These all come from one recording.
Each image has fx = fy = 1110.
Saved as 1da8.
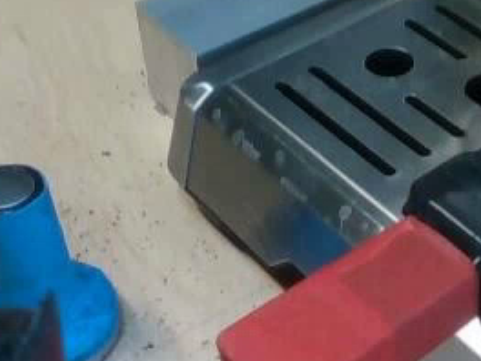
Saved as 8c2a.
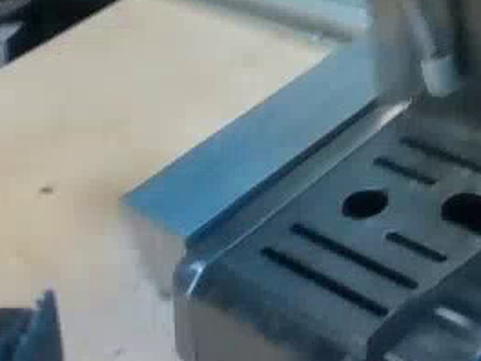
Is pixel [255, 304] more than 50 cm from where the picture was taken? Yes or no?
No
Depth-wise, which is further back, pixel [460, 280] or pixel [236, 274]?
Pixel [236, 274]
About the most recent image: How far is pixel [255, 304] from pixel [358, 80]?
15.1 cm
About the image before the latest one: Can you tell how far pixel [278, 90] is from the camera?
41.1 cm
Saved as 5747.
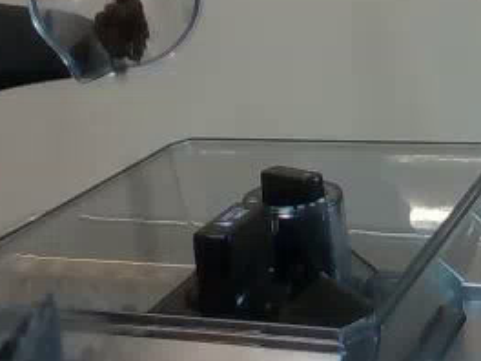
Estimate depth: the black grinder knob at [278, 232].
37.6 cm
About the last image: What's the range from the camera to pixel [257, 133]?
129.5 cm
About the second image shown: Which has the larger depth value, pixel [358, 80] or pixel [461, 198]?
Pixel [358, 80]
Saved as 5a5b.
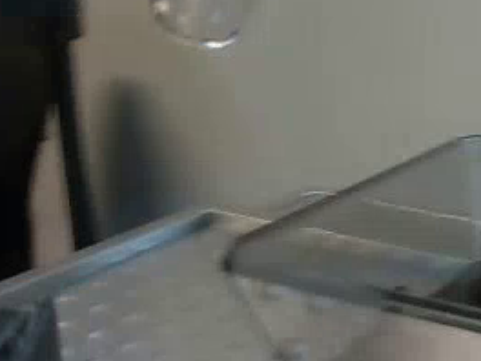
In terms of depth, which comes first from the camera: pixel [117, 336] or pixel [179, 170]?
Pixel [117, 336]
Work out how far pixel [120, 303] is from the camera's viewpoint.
46.4 cm
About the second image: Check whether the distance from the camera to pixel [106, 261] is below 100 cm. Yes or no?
Yes
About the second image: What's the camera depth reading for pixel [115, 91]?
68.2 cm
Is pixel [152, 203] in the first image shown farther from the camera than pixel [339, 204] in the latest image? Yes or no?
Yes
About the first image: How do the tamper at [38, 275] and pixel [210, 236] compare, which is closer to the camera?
The tamper at [38, 275]
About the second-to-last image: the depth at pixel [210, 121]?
131.8 cm
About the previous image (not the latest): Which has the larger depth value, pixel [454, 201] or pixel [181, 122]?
Pixel [181, 122]
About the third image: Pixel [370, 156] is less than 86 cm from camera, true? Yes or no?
Yes
